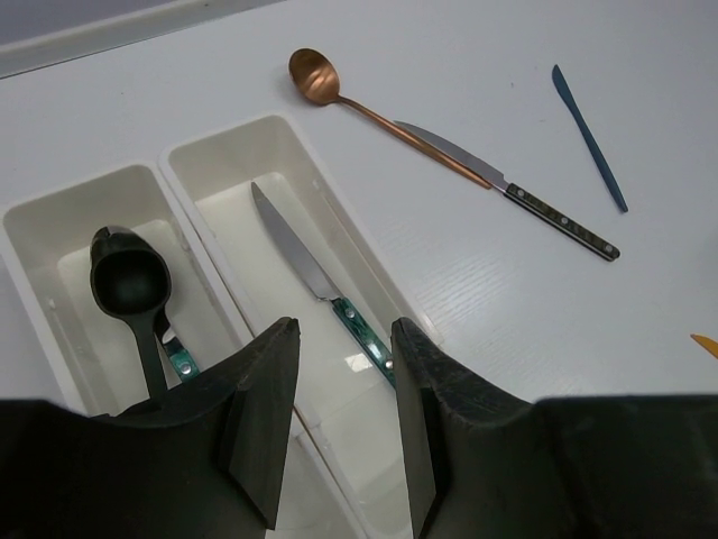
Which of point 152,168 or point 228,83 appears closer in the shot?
point 152,168

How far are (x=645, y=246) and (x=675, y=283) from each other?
0.137 ft

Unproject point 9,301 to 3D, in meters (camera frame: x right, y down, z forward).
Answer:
(-0.235, 0.017, 0.289)

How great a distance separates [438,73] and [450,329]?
0.27 meters

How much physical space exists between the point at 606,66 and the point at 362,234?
0.41m

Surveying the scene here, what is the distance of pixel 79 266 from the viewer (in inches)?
11.90

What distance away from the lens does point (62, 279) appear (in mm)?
297

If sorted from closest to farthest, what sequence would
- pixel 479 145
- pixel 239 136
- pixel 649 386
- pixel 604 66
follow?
pixel 239 136 < pixel 649 386 < pixel 479 145 < pixel 604 66

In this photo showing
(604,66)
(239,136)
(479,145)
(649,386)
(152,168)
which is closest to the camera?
(152,168)

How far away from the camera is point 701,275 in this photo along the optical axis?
40.5 centimetres

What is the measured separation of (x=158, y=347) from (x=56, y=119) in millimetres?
212

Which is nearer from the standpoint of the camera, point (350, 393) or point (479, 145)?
point (350, 393)

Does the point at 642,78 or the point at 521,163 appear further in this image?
the point at 642,78

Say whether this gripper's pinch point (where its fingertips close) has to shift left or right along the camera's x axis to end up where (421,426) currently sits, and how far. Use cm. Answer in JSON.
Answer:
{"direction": "right", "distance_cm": 1.7}

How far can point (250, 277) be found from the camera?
321 mm

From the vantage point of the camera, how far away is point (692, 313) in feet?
1.27

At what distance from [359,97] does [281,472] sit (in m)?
0.37

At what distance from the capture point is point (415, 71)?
43.9 cm

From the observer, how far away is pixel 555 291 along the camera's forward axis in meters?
0.37

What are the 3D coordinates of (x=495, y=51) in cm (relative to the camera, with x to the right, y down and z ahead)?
(14.5, -24.4, 47.3)

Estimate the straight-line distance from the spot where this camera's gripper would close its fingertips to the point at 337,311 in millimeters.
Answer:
169

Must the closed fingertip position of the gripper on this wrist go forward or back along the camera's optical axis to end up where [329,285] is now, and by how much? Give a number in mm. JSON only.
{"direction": "forward", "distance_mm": 176}

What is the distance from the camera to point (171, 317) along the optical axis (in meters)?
0.30

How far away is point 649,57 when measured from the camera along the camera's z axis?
20.36 inches

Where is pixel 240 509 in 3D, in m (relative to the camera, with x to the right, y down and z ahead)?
(-0.023, 0.044, 0.083)

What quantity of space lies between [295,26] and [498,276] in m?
0.32

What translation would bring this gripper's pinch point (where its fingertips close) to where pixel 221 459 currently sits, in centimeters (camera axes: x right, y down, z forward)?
(-1.7, 1.4, -7.8)
